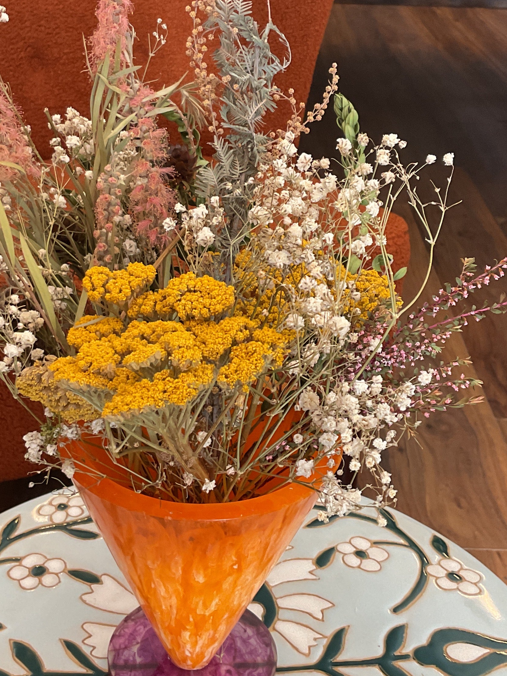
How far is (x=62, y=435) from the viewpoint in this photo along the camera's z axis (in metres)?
0.54

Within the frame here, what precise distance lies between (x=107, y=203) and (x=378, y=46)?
3.65 m

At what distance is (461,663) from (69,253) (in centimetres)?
37

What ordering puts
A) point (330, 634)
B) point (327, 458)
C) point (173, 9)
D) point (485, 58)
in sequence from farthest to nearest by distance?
point (485, 58)
point (173, 9)
point (330, 634)
point (327, 458)

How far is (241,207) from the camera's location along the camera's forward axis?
502 millimetres

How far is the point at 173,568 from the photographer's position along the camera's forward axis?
0.56m

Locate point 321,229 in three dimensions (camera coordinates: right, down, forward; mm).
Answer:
(39, -62, 556)

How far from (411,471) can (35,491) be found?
1.81ft

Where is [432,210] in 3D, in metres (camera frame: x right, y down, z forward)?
(0.44, -0.32, 2.42)

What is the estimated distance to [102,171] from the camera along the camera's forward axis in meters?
0.51

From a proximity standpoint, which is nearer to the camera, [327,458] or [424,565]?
[327,458]

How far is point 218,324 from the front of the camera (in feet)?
1.52

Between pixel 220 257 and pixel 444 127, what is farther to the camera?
pixel 444 127

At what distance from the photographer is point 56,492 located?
0.79m

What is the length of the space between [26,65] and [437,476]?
85 cm

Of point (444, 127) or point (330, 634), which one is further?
point (444, 127)

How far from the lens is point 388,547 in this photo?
2.53 feet

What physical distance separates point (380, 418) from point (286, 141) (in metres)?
0.15

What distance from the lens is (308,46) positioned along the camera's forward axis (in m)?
1.36

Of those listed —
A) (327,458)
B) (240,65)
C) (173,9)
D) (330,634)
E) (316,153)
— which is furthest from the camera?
(316,153)

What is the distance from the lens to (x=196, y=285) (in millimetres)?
460

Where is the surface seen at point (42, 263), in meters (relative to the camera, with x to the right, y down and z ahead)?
(-0.12, -0.04, 0.53)

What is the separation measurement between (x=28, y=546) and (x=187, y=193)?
1.11 feet
